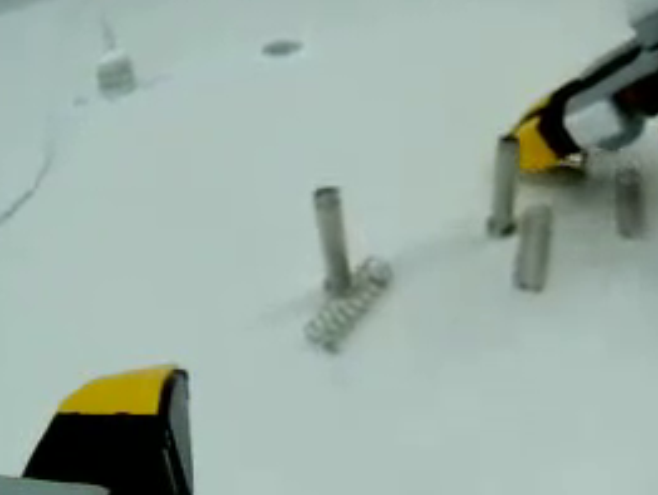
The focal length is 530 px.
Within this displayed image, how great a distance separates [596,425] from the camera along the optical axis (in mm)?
189

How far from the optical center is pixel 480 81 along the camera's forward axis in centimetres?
42.3

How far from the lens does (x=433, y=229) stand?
0.958 feet

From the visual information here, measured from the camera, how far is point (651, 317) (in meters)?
0.22

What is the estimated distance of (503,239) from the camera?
278 millimetres

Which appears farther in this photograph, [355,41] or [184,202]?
[355,41]

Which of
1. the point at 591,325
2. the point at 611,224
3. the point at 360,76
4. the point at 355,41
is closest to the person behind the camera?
the point at 591,325

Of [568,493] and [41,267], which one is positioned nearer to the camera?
[568,493]

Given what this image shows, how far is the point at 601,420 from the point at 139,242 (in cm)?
26.0

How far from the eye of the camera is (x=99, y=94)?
47.7 centimetres

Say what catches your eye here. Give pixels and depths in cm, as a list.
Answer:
- pins (332, 239): 24.1 cm

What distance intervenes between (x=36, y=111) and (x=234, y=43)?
22.7 cm

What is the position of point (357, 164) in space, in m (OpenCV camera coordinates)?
(0.019, -0.054, 0.347)

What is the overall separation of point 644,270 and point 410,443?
15.2cm

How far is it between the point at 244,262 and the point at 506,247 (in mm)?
140

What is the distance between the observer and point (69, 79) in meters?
0.51

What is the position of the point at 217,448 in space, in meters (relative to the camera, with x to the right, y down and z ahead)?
(-0.049, 0.084, 0.208)

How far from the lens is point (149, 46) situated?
22.17 inches
